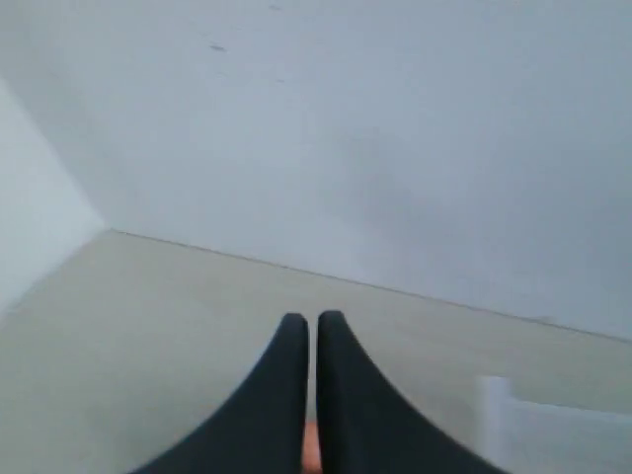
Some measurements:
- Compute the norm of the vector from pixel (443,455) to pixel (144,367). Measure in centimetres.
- Around 59.7 cm, point to point.
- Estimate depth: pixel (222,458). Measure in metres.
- 0.062 m.
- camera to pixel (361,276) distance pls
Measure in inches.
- About 23.2 in from the camera.
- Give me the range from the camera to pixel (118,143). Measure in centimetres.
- I'd estimate 66.3 cm.
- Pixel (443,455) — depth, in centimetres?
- I'd estimate 6.3 cm.
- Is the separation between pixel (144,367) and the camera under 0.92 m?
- Yes
